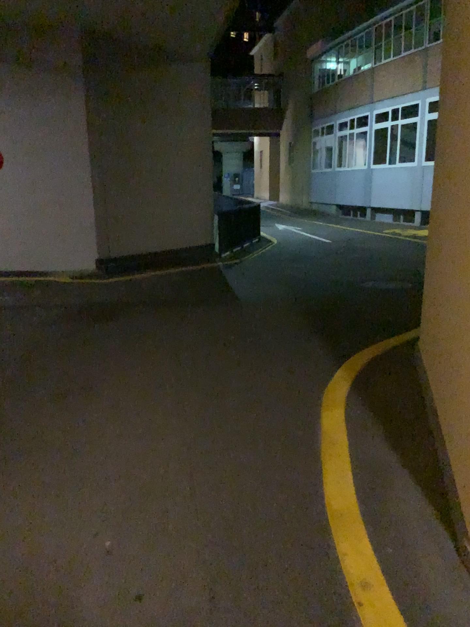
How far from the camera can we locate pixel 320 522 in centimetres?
232

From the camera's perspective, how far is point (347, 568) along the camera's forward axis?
6.70 feet

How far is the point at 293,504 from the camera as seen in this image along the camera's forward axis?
2443 millimetres

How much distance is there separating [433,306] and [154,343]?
98.9 inches

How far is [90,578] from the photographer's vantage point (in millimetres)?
2008

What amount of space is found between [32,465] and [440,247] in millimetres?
2840

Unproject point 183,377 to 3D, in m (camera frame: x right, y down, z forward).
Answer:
(-0.39, 0.55, 4.05)

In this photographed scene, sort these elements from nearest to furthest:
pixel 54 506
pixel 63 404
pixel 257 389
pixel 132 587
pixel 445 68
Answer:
pixel 132 587 < pixel 54 506 < pixel 445 68 < pixel 63 404 < pixel 257 389

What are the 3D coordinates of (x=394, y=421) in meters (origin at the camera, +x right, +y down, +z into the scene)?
(1.00, 0.71, 3.24)

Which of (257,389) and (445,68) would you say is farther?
(257,389)

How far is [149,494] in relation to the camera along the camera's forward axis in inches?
99.4

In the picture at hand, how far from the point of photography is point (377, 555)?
6.90 feet

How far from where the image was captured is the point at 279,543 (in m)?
2.19

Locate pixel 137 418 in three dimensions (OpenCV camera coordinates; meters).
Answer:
(-0.62, 0.72, 3.33)

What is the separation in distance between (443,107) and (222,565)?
2.91 meters

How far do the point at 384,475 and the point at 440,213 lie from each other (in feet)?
5.93

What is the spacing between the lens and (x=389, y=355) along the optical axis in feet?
14.7

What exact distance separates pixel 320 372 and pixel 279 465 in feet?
4.72

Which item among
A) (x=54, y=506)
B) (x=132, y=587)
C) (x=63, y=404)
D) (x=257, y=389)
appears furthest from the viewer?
(x=257, y=389)

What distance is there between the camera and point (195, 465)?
279 cm

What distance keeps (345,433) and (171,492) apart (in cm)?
113

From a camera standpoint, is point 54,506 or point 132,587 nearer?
point 132,587
